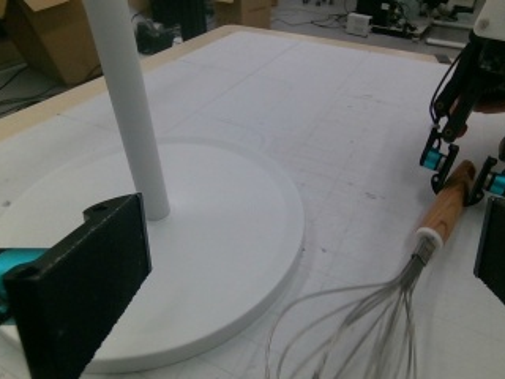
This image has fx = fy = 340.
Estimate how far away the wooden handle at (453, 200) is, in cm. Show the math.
Physical size ≈ 2.0 cm
Edge pixels: (439, 192), (463, 206)
Size in the image = √((463 − 439)² + (206 − 192)²) = 28 px
Distance = focal length × physical size ÷ size in the image = 340 × 2.0 ÷ 28 = 24.3 cm
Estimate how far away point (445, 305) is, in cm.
20.3
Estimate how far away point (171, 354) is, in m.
0.166
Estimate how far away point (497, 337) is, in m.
0.189
